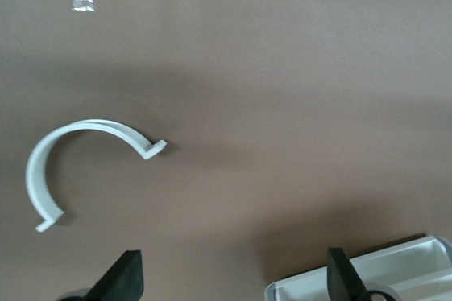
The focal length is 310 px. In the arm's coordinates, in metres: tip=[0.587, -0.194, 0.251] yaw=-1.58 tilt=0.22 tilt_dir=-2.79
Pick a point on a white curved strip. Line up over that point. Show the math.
White curved strip: at (43, 202)
Where the gripper would land: (232, 128)
Error right in the image ≈ -0.244 m
Error up in the image ≈ -0.082 m
Image right, in the arm's axes = (cos(yaw), sin(yaw)) = (cos(-1.58), sin(-1.58)) = (-0.009, -1.000)
Image up, in the arm's axes = (-sin(yaw), cos(yaw)) = (1.000, -0.009)
Move = error right × image right + error up × image up = -0.244 × (-0.009, -1.000) + (-0.082) × (1.000, -0.009) = (-0.080, 0.245) m
Goal = tip + move = (0.587, -0.194) + (-0.080, 0.245) = (0.507, 0.051) m
Length of the move = √((-0.080)² + 0.245²) = 0.258 m
Lined up already (within 0.02 m)? 0.258 ≥ 0.02, so no
